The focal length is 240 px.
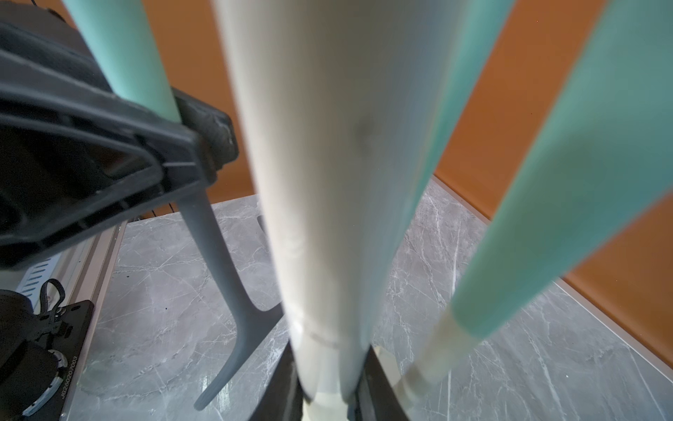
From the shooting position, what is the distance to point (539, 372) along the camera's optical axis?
0.31m

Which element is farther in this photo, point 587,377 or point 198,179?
point 587,377

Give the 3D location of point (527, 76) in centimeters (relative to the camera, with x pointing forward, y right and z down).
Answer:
(41.9, 35.3, -21.4)

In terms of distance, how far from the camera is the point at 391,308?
0.37 metres

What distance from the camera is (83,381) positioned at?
0.29 metres

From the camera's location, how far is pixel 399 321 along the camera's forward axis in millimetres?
352

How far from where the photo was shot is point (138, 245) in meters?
0.44

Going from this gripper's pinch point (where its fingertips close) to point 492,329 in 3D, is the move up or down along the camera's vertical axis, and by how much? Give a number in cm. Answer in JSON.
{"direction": "up", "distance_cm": 2.4}

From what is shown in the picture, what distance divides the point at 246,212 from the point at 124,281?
22.5cm

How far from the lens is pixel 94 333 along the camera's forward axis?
32.6cm

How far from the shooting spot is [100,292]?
37.0cm

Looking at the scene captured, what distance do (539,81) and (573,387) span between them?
0.43 meters

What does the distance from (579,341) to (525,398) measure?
0.14 metres

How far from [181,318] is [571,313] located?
59.6cm

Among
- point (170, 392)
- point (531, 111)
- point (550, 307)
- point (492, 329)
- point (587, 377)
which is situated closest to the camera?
point (492, 329)

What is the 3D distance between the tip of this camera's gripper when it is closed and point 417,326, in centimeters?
30.6

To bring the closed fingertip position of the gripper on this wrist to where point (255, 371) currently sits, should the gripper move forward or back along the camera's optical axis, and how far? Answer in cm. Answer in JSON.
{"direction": "forward", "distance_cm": 20.4}

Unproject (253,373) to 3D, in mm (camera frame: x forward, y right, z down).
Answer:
(299, -96, 198)

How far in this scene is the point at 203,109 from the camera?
0.227 ft

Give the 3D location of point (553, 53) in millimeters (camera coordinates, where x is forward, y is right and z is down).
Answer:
(380, 362, -228)

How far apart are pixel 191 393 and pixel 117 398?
0.08 metres

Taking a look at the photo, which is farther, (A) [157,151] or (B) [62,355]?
(B) [62,355]

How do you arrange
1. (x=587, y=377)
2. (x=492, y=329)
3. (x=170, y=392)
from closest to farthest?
(x=492, y=329), (x=170, y=392), (x=587, y=377)

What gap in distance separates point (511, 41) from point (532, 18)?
0.04m

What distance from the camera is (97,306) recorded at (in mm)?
353

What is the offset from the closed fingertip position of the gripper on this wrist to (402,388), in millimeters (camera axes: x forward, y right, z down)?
(178, 84, 147)

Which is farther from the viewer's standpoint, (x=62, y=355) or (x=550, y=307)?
(x=550, y=307)
